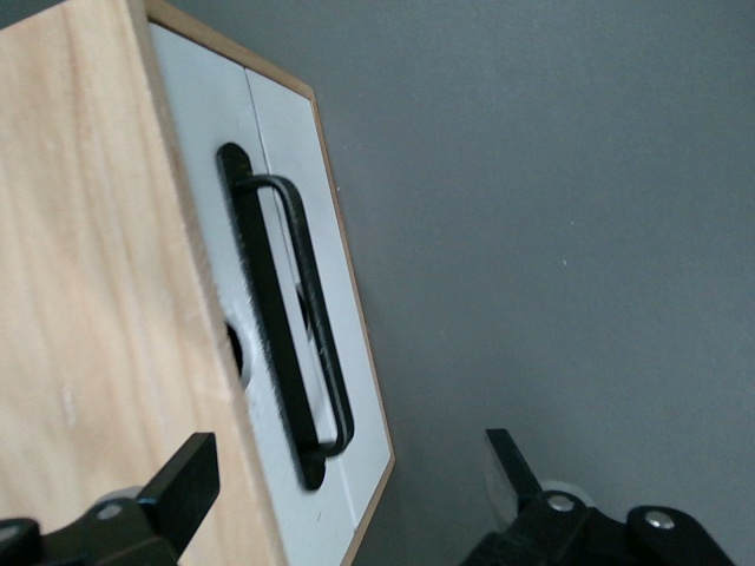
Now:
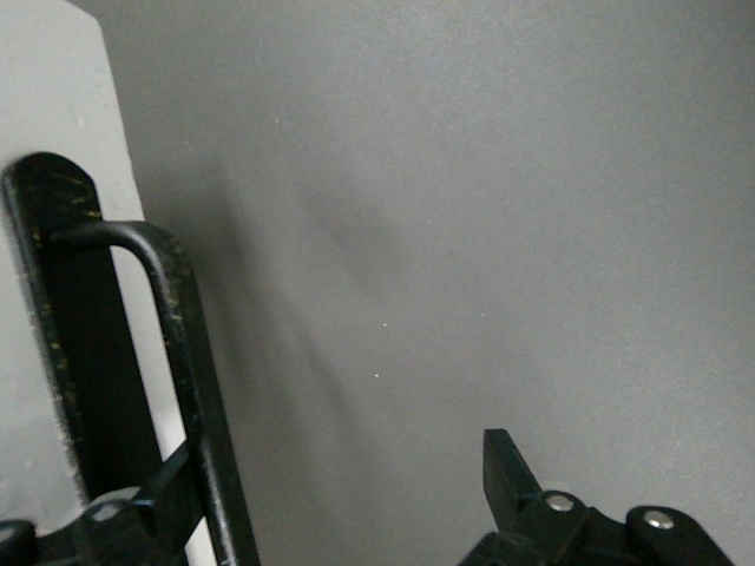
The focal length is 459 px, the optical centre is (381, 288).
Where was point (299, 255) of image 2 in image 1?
[502, 174]
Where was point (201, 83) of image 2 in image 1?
[425, 48]
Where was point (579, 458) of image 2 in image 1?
[735, 320]
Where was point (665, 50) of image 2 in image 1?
out of view
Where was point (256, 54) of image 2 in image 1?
[470, 23]
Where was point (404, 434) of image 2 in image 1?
[585, 309]
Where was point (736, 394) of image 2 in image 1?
out of view
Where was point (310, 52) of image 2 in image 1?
[514, 17]
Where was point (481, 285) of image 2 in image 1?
[652, 187]
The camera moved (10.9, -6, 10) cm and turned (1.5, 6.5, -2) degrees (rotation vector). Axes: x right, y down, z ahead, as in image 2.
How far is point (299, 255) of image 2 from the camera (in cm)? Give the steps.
Match in image 1: (502, 174)
Lens distortion: small
With the camera's turn undone = (502, 174) rotated by (-1.5, -6.5, 2) degrees = (451, 192)
Parallax in x = 451 - 299 = 152 px
Pixels from centre = 451 - 381 = 70 px
Depth = (focal length * move right - pixels from centre * move ahead) / parallax = (459 * 10.9 - 70 * 10) / 152 = (5003.1 - 700) / 152 = 4303.1 / 152 = 28.3 cm
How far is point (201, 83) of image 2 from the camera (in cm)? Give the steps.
Match in image 1: (425, 48)
Lens distortion: small
With the camera's turn undone = (425, 48) rotated by (-1.5, -6.5, 2) degrees = (381, 65)
Parallax in x = 381 - 201 = 180 px
Pixels from centre = 381 - 381 = 0 px
Depth = (focal length * move right - pixels from centre * move ahead) / parallax = (459 * 10.9 - 0 * 10) / 180 = (5003.1 - 0) / 180 = 5003.1 / 180 = 27.8 cm
